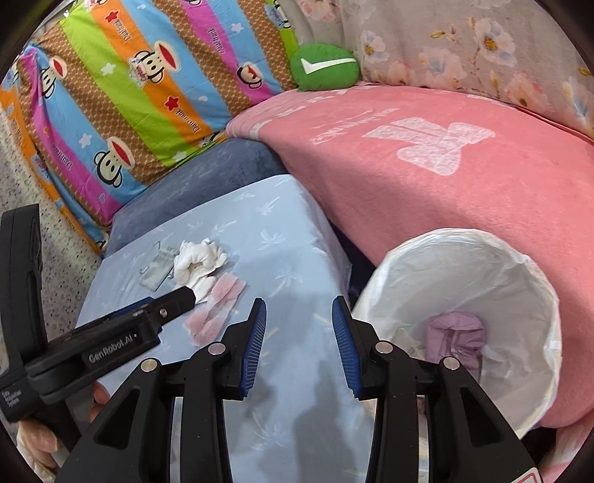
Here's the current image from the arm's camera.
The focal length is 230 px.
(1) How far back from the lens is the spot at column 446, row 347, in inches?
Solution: about 11.3 in
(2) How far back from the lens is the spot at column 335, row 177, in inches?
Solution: about 17.7 in
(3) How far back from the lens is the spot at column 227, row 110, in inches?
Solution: about 35.3 in
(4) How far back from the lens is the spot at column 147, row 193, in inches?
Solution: about 32.1 in
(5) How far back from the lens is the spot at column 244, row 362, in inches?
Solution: about 2.9 in
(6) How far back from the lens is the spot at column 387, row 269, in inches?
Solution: about 8.9 in
